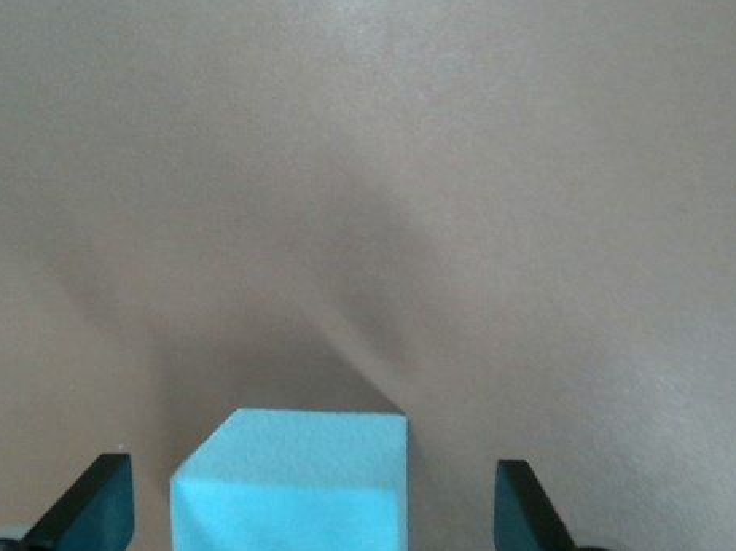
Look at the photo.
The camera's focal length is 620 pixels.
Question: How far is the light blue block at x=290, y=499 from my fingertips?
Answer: 0.013 m

